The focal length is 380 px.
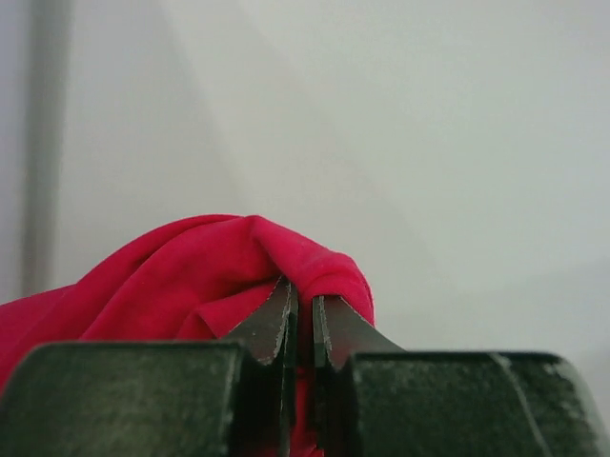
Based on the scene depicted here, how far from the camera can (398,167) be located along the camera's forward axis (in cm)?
41.3

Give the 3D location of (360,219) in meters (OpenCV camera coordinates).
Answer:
(0.058, -0.012, 0.431)

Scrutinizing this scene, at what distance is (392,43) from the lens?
15.38 inches

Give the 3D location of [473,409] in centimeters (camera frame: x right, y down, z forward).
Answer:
(1.4, 1.5, 3.1)

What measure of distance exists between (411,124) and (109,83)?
34.1 centimetres

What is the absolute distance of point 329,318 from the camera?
0.093m

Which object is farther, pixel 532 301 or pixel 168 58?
pixel 532 301

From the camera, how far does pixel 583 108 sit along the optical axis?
0.385 meters

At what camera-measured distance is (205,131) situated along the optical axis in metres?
0.426

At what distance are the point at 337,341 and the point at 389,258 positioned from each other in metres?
0.373

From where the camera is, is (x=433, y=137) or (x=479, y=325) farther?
(x=479, y=325)

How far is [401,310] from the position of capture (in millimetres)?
457

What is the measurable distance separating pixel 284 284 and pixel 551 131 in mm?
398

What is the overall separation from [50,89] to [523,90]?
51.0cm

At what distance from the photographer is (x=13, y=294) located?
0.515m

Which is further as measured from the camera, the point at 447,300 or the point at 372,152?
the point at 447,300

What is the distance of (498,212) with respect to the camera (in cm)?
41.6

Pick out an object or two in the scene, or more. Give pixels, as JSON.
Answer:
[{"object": "soft crimson red cloth t-shirt", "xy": [191, 276]}]
